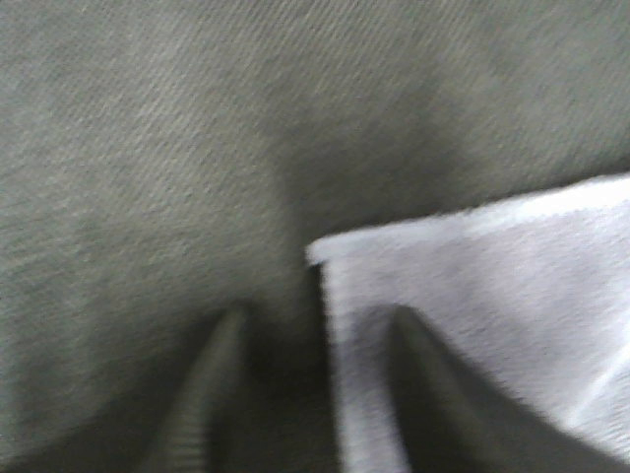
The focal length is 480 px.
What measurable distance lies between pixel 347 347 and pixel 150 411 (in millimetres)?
62

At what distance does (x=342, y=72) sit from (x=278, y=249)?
0.053 meters

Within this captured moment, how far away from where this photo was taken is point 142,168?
13.2cm

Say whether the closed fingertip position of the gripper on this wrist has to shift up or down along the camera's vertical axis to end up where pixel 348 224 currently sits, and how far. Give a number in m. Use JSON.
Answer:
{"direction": "up", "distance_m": 0.029}

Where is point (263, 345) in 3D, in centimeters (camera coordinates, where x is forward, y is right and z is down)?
(12.6, -1.3, 3.4)

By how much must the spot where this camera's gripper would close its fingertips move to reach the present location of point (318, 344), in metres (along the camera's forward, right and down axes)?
(0.005, 0.001, 0.002)

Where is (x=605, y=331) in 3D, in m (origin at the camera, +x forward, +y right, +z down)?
(0.125, 0.074, 0.030)

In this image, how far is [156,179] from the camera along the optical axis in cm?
13.2

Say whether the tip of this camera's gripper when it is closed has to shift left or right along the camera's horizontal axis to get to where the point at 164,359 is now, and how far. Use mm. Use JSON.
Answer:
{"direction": "left", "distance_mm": 38}

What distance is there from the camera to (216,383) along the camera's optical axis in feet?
0.296

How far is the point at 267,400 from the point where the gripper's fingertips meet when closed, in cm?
2.0

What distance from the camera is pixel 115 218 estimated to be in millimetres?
130

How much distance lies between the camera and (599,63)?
0.137m

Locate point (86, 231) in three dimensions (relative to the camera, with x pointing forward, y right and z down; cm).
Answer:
(13.0, -6.0, 0.4)

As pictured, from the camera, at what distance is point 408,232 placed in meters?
0.128

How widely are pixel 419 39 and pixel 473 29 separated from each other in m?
0.016

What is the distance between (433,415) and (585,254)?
0.229 ft

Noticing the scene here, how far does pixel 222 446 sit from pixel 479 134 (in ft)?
0.328

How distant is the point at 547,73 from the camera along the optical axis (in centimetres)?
13.6

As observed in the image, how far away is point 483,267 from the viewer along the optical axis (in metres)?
0.128

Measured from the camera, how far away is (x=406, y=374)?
101 mm

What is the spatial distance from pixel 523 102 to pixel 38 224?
135 mm
